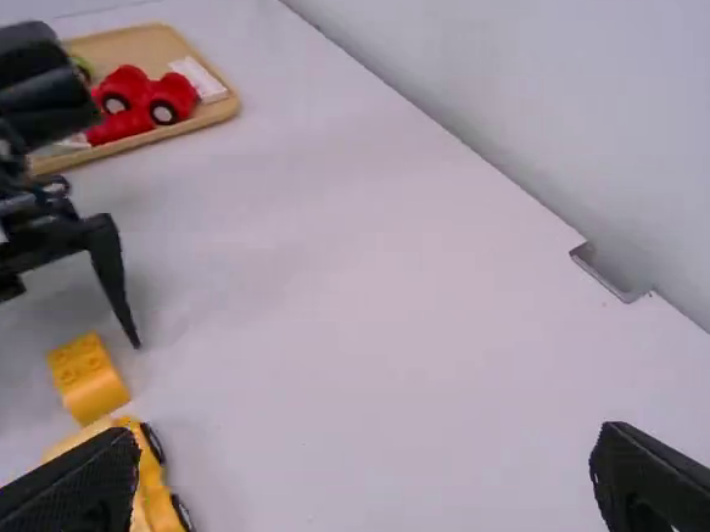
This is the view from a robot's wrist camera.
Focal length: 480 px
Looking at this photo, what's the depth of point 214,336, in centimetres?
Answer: 34.2 centimetres
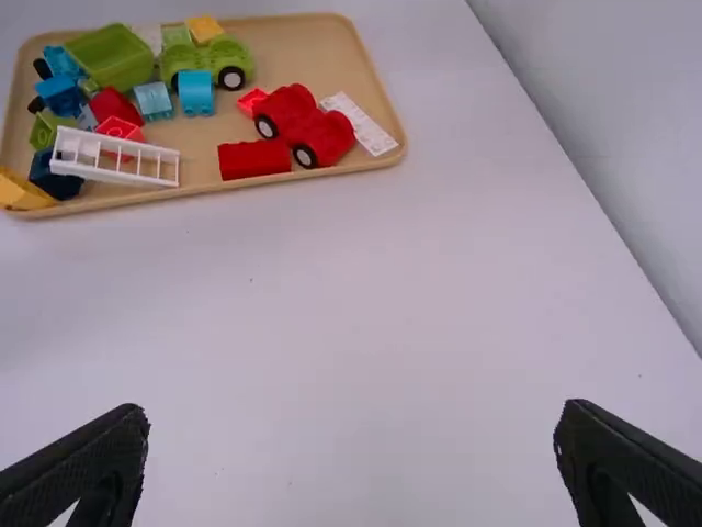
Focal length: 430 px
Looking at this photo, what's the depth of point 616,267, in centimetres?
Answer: 39.3 centimetres
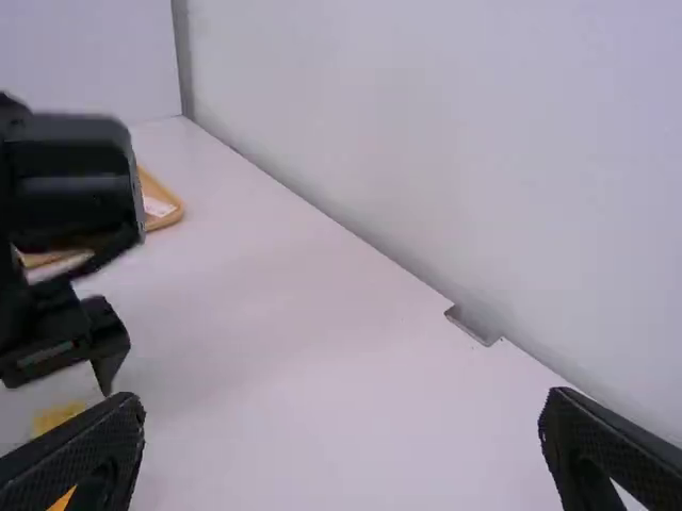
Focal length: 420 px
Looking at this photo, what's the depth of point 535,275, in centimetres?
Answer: 45.6 centimetres
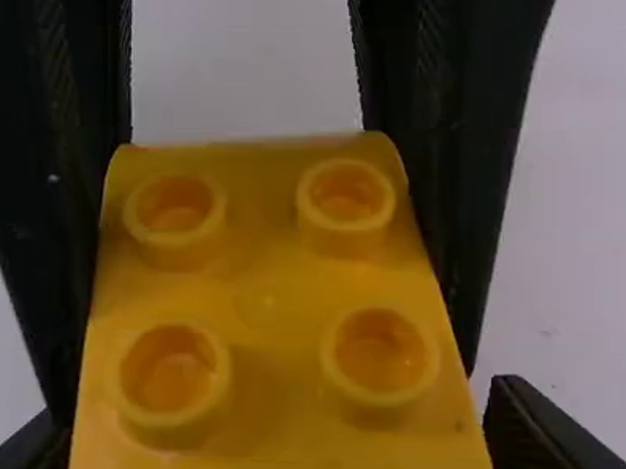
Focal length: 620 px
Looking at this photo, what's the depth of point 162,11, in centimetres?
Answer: 18.5 centimetres
